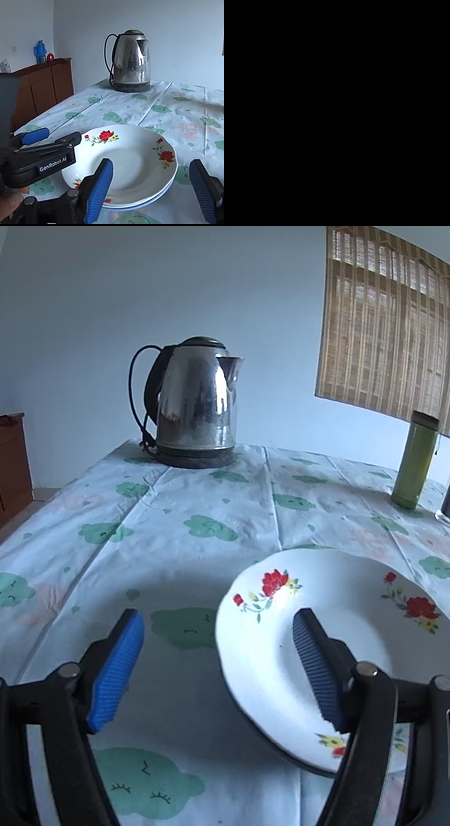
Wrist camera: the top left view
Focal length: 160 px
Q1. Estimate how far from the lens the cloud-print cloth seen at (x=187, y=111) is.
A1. Approximately 0.44 m.

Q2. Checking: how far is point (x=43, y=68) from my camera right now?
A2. About 2.00 m from the camera.

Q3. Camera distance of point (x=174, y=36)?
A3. Maybe 1.53 m.

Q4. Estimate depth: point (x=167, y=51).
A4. Close to 1.65 m.

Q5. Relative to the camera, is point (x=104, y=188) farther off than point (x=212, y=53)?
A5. Nope

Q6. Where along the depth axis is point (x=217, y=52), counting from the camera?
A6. It's 1.36 m away.

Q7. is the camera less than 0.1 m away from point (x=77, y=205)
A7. Yep

